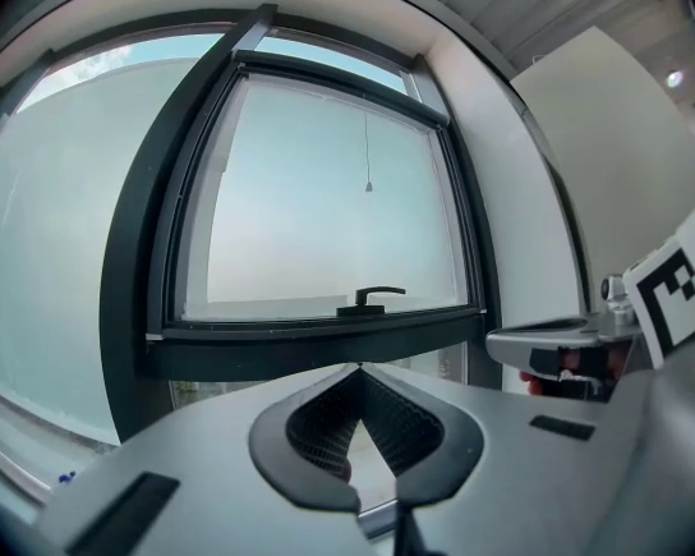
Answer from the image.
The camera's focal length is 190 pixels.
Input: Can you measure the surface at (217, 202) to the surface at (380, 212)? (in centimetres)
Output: 42.1
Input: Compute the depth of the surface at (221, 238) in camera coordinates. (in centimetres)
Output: 37.6
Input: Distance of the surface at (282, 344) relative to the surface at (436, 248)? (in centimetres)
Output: 53.9
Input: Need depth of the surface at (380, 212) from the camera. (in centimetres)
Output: 53.6
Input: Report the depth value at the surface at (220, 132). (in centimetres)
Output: 38.5
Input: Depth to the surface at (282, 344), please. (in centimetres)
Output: 33.4
